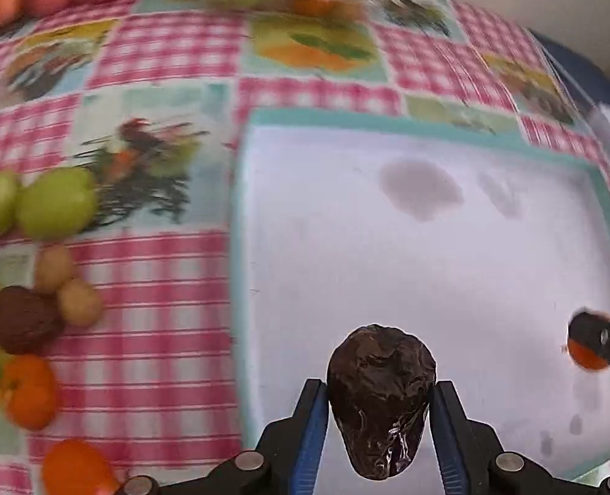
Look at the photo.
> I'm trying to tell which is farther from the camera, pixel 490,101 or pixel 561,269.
pixel 490,101
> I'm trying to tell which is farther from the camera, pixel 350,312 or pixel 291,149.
pixel 291,149
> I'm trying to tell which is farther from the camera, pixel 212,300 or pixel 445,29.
pixel 445,29
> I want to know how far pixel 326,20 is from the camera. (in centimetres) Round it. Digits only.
31
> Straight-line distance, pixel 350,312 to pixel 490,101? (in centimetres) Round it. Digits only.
23
